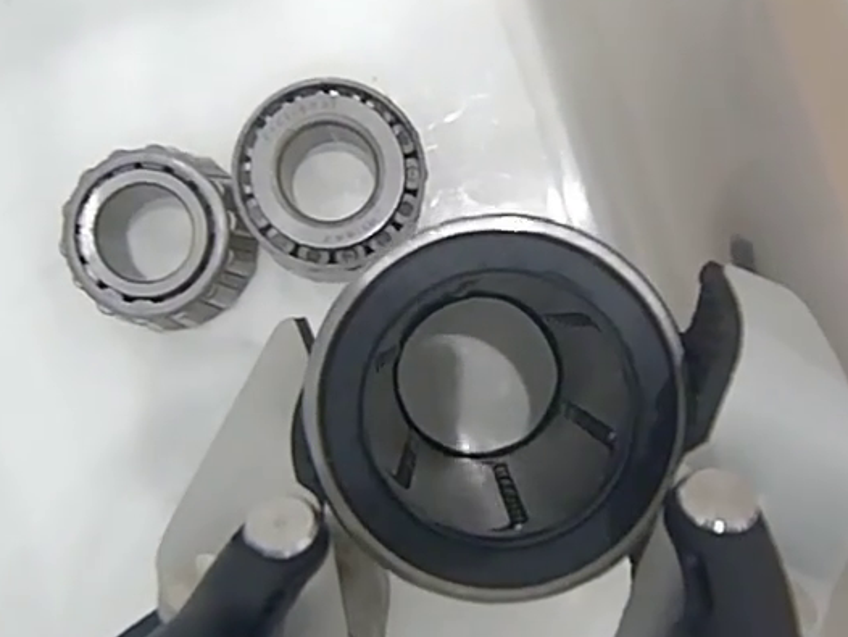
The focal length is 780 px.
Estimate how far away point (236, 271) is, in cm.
16.3
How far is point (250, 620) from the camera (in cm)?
7.9
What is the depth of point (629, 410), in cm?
10.6
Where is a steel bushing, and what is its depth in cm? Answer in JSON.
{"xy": [153, 241], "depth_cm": 16.2}
